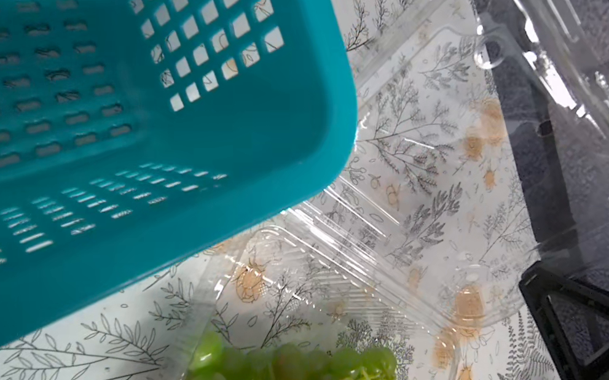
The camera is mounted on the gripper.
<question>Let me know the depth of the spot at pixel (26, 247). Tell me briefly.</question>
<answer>Measured from the camera, the spot at pixel (26, 247) is 0.111 m away.</answer>
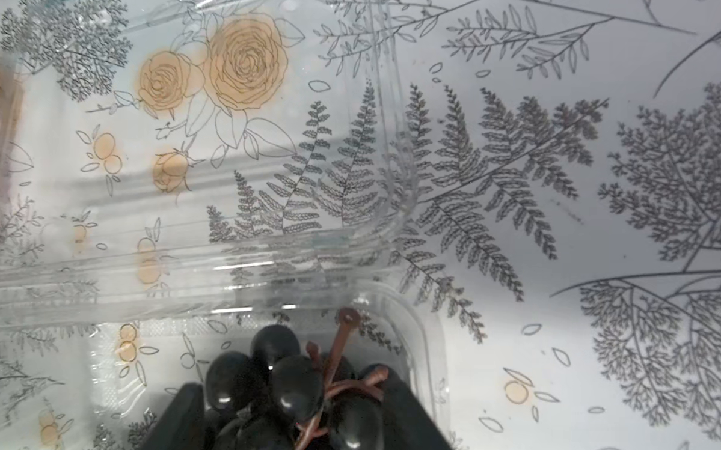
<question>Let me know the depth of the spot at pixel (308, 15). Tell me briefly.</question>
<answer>Measured from the camera, the spot at pixel (308, 15) is 0.164 m away.</answer>
